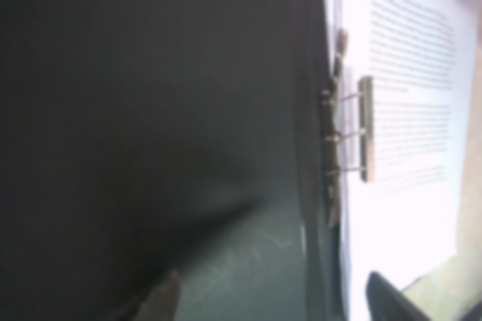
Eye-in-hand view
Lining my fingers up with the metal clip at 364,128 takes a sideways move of 6.6 cm right.
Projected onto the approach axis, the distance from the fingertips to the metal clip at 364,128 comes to 7.3 cm.
